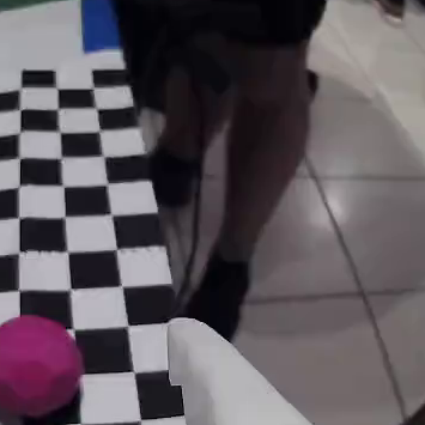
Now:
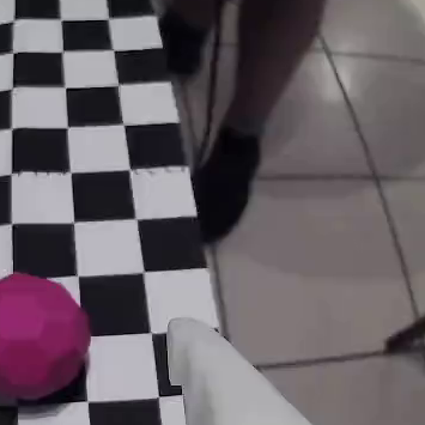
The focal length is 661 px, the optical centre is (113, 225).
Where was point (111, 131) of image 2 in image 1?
[102, 220]
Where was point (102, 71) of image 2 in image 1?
[94, 173]
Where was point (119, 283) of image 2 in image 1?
[107, 334]
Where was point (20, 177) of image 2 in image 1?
[27, 255]
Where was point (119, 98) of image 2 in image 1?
[108, 195]
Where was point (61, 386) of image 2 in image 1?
[61, 404]
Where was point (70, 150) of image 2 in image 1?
[67, 235]
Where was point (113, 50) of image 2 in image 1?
[103, 157]
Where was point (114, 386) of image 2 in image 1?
[103, 411]
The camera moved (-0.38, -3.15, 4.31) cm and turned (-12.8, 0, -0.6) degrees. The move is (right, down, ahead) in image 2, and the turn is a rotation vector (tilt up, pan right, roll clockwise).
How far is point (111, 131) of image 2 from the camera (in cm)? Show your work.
Match in image 1: (102, 220)
Lens distortion: small
Without the rotation = (102, 220) rotated by (12.8, 0, 0.6) degrees = (103, 69)
Disparity in y = 69 − 131 = -62 px
Pixels from centre = 69 − 225 = -156 px
Depth = (focal length × move down − pixels from centre × move ahead) ÷ disparity = (661 × (-3.15) − (-156) × 4.31) ÷ (-62) = (-2082.15 − (-672.36)) ÷ (-62) = -1409.79 ÷ (-62) = 22.7 cm
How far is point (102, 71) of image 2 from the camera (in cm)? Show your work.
Match in image 1: (94, 173)
Lens distortion: too large to triangulate
Depth ≈ 24.9 cm
